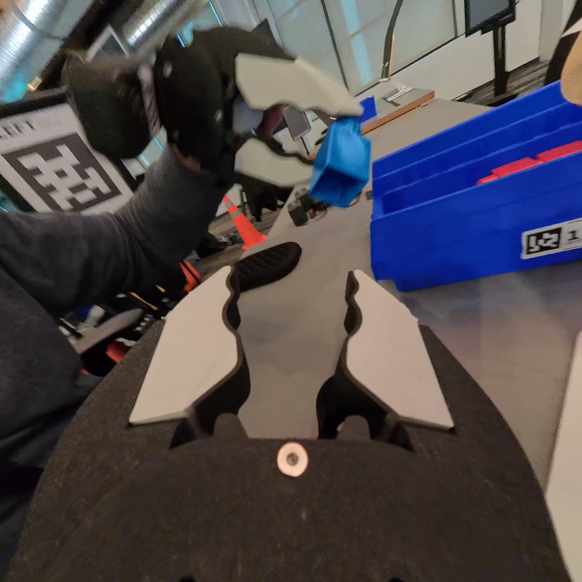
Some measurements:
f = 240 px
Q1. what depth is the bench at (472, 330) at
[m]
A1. 0.211 metres

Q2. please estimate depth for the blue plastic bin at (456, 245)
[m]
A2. 0.226 metres

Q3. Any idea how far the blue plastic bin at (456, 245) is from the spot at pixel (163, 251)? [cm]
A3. 39.3 centimetres

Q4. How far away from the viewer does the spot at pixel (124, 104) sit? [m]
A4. 0.127 metres

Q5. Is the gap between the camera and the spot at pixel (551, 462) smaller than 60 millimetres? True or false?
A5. false

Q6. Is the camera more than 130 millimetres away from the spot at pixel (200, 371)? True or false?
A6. false

